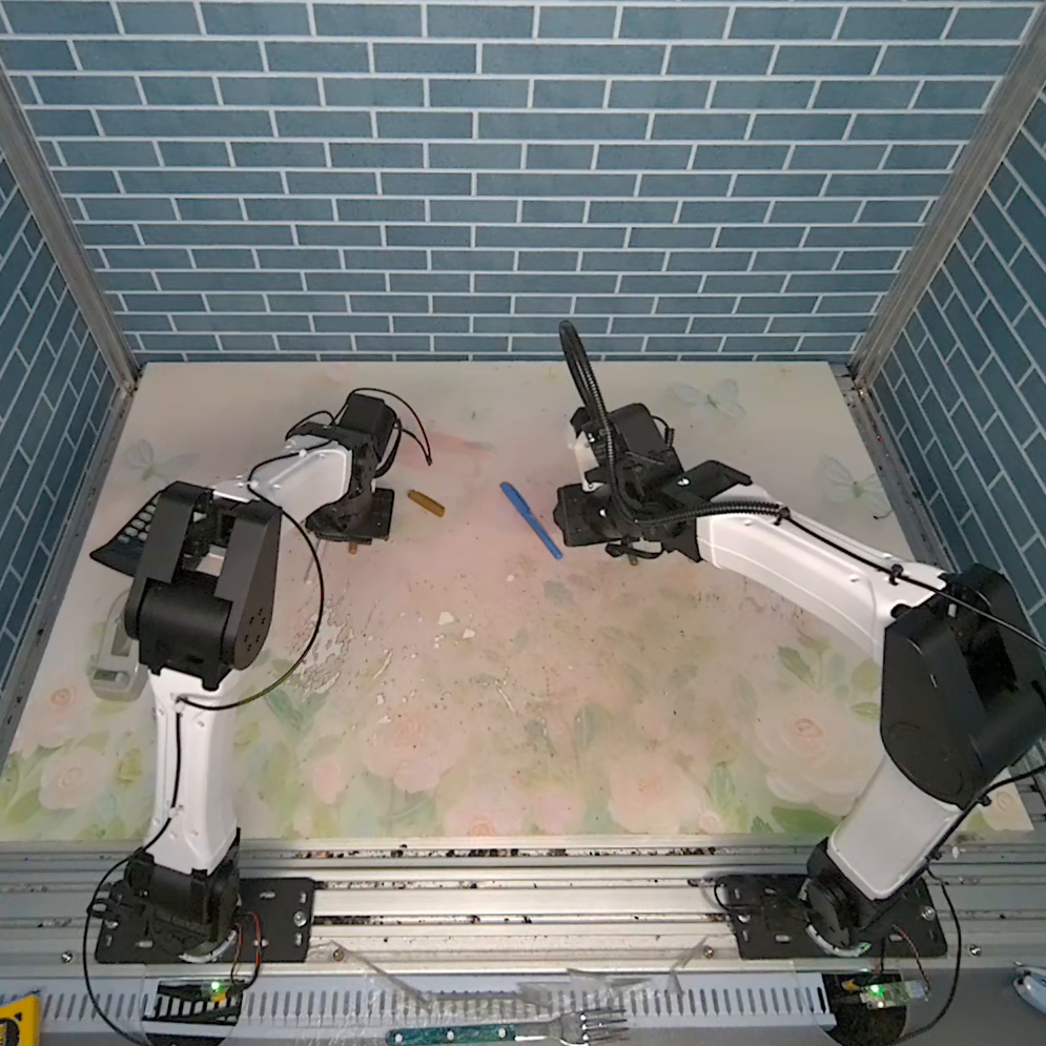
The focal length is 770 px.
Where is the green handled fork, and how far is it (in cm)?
(576, 1031), 69.0 cm
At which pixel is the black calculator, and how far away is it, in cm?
(122, 553), 98.6 cm
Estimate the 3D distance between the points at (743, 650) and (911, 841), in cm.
36.8
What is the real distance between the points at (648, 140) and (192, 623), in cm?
78.2
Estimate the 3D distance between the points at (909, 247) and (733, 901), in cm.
88.7
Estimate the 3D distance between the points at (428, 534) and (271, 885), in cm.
44.5
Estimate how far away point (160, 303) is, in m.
1.169
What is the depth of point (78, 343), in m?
1.146
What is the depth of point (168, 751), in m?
0.606
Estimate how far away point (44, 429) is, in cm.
104.6
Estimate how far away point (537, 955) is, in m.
0.744
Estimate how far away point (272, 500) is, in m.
0.615
